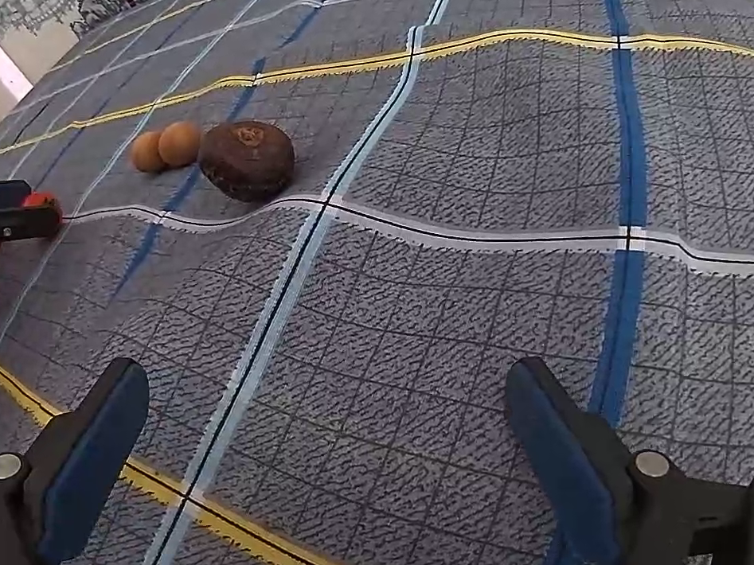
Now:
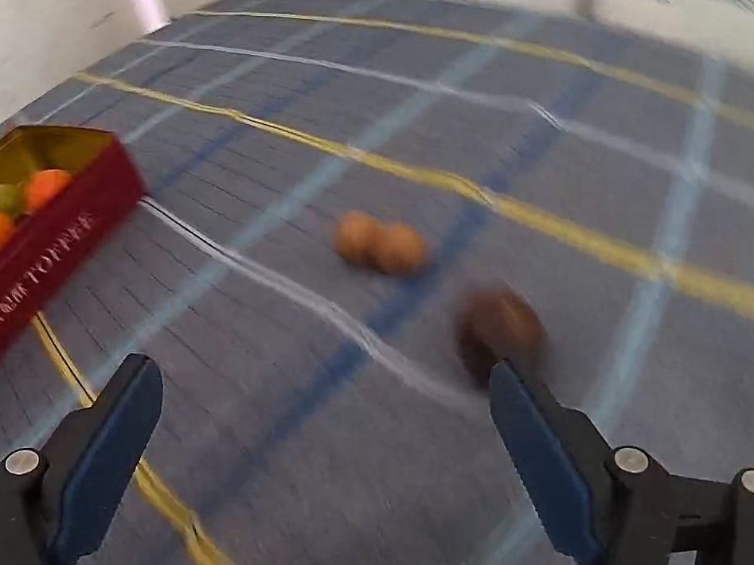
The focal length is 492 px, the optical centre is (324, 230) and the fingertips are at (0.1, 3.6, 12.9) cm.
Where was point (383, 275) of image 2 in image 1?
[176, 170]
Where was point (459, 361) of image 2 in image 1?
[226, 196]
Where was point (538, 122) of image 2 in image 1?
[304, 10]
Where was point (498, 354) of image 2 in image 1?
[239, 165]
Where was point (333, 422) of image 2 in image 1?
[136, 283]
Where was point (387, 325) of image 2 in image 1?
[178, 200]
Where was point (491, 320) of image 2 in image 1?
[224, 141]
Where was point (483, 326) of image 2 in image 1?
[219, 148]
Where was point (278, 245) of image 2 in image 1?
[102, 191]
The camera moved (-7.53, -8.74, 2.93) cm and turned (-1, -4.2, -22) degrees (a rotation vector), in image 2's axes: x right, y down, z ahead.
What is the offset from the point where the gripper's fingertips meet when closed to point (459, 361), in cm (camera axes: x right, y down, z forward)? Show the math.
Same point in image 1: (226, 196)
Lens distortion: small
Corrected for the turn = (226, 196) rotated by (1, 4.2, 22) degrees = (283, 161)
Parallax in y = 161 - 361 = -200 px
Pixels from centre = 161 - 230 = -69 px
Depth = (focal length · move down - pixels from centre · move ahead) / parallax = (492 · (-8.74) - (-69) · 2.93) / (-200) = (-4300.08 - (-202.17)) / (-200) = -4097.91 / (-200) = 20.5 cm
Right of the camera ≈ 5.9 cm
Down from the camera ≈ 5.8 cm
Offset = (right, down, depth) - fingertips = (5.9, 5.8, 20.5) - (0.1, 3.6, 12.9) = (5.8, 2.2, 7.6) cm
Is that point where the fingertips would close? no
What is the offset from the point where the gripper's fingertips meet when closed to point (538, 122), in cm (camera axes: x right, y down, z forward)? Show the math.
Same point in image 1: (304, 10)
Lens distortion: too large to triangulate
Depth ≈ 31.9 cm
Right of the camera ≈ 15.2 cm
Down from the camera ≈ -7.7 cm
Offset = (right, down, depth) - fingertips = (15.2, -7.7, 31.9) - (0.1, 3.6, 12.9) = (15.1, -11.3, 19.0) cm
Is that point where the fingertips would close? no
